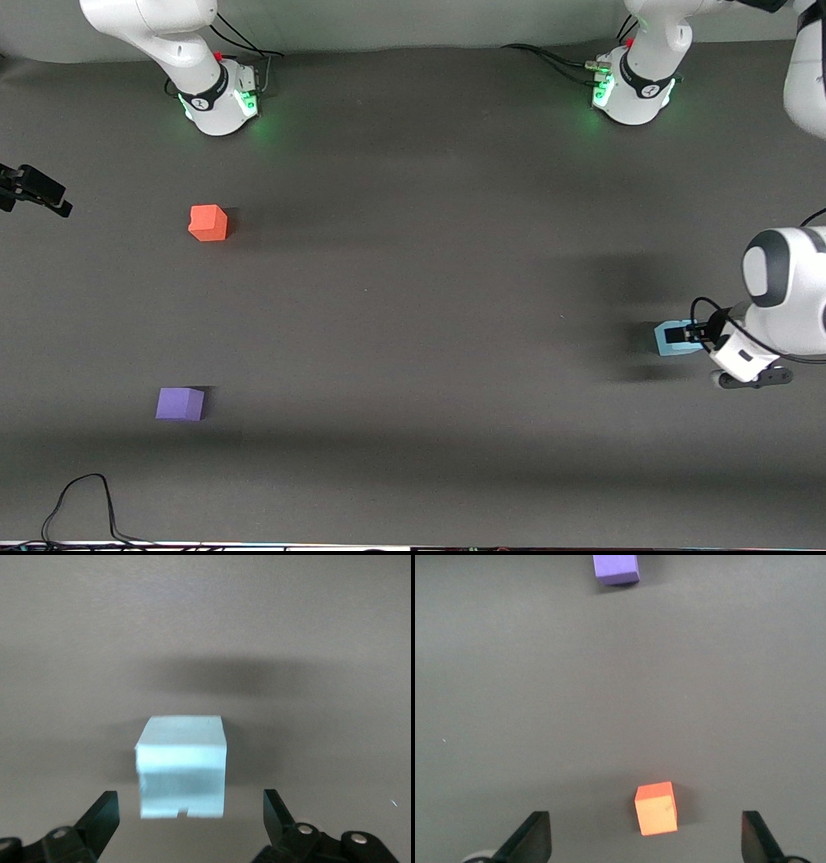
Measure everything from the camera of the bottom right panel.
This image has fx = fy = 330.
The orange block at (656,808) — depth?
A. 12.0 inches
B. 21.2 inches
B
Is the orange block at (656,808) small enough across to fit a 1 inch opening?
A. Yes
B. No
B
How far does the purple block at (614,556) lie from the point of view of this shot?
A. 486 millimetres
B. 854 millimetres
A
